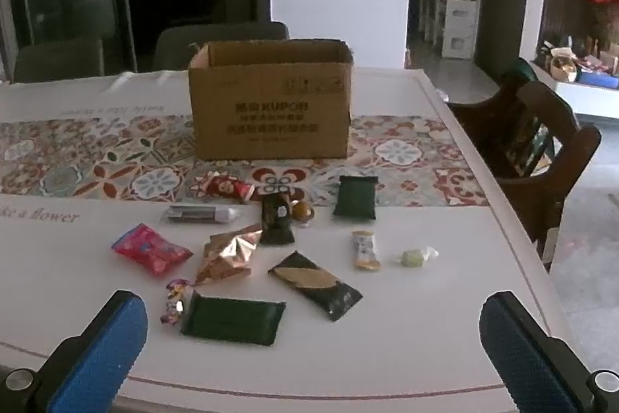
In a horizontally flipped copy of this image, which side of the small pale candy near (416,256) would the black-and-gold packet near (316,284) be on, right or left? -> right
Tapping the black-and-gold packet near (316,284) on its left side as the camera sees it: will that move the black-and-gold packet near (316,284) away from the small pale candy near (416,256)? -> no
